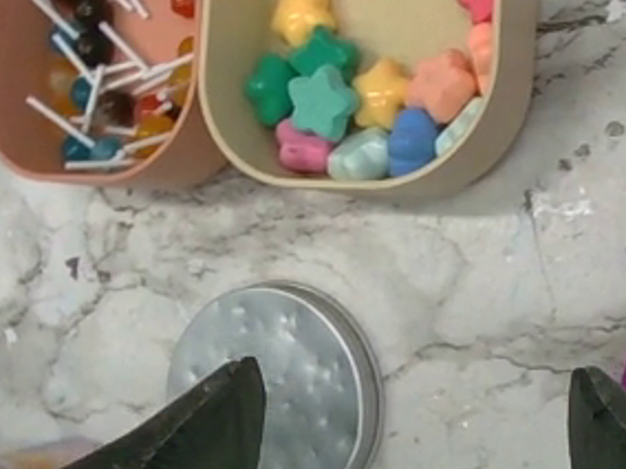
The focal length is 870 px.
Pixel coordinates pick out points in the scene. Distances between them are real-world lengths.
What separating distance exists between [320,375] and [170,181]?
0.285ft

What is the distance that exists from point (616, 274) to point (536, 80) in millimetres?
68

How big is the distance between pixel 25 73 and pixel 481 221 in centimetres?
18.7

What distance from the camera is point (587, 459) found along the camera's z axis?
0.12m

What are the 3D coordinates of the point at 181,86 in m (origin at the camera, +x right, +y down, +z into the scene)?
(-0.045, -0.051, 0.315)

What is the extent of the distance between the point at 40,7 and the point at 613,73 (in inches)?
8.73

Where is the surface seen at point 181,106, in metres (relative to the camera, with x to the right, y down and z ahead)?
(-0.045, -0.045, 0.318)

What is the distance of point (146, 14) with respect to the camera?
347mm

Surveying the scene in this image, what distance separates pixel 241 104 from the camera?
300 millimetres

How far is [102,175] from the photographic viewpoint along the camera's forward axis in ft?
1.00

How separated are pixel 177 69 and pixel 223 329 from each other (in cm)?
9.4

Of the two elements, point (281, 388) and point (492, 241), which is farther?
point (281, 388)

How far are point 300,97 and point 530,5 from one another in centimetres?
7.8

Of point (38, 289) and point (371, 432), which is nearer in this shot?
point (371, 432)

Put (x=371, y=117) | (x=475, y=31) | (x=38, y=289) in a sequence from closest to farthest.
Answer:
(x=475, y=31) < (x=371, y=117) < (x=38, y=289)

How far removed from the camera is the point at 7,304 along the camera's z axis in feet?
1.28

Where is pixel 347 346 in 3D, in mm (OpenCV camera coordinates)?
(12, 38, 291)

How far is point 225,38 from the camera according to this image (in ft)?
0.96

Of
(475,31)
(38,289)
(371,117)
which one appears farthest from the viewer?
(38,289)

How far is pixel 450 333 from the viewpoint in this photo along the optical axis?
0.28m

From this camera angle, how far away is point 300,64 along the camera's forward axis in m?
0.29

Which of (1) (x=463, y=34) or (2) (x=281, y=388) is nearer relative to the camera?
(1) (x=463, y=34)

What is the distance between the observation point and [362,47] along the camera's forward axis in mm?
300
